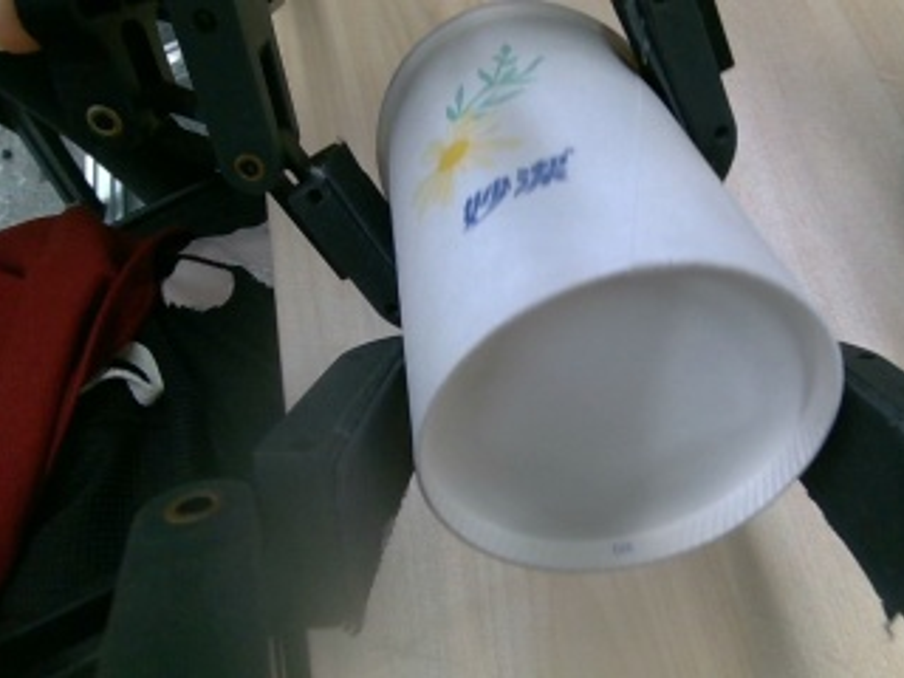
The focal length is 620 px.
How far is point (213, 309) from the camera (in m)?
0.294
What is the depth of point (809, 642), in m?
0.135
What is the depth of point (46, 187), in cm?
117.0
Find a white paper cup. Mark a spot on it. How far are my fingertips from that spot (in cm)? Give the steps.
Where the fingertips would meet: pixel (595, 374), depth ~ 11.2 cm
White paper cup: pixel (625, 371), depth ~ 6.5 cm
Ahead = object depth - fingertip depth = 6.5 - 11.2 = -4.7 cm
Right of the fingertips ~ 0.0 cm
Down from the fingertips ~ -0.3 cm
Total distance = sqrt(ahead**2 + right**2 + down**2) = sqrt((-4.7)**2 + 0.0**2 + (-0.3)**2) = 4.7 cm
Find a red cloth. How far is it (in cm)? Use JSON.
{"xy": [52, 283], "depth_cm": 24.7}
